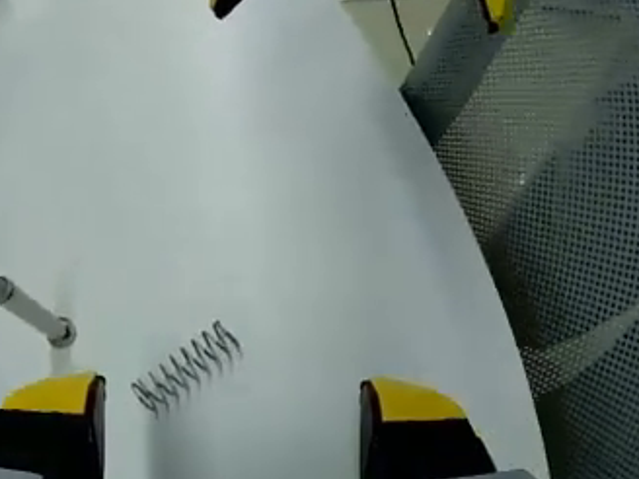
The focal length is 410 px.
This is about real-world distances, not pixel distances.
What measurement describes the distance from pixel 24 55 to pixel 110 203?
251mm

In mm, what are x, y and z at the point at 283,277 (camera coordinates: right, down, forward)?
(-18, 19, 203)

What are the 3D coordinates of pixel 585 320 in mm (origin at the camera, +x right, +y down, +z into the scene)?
(156, 50, 200)

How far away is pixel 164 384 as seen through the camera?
172mm

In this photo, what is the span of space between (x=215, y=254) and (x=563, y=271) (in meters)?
0.200

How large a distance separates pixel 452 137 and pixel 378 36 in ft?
5.355

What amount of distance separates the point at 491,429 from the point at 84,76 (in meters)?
0.375

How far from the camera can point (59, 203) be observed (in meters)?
0.219

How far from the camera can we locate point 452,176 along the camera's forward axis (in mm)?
272

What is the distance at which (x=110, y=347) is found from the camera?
17.8cm

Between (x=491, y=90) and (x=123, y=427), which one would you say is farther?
(x=491, y=90)

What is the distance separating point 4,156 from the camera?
0.238 meters

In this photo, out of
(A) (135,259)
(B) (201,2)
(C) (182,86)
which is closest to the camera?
(A) (135,259)

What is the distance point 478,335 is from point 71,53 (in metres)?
0.394

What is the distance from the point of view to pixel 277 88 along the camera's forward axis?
0.897ft

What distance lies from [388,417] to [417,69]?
0.798 feet

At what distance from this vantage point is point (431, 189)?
0.233 meters

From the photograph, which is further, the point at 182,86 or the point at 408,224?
the point at 182,86

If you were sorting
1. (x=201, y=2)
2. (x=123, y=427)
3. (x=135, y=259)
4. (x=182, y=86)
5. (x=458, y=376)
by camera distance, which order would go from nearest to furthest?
(x=123, y=427) → (x=458, y=376) → (x=135, y=259) → (x=182, y=86) → (x=201, y=2)

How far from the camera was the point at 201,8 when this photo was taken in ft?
1.100

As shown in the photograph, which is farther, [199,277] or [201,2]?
[201,2]

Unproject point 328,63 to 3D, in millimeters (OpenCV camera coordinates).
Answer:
(10, -131, 290)

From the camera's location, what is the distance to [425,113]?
10.90 inches
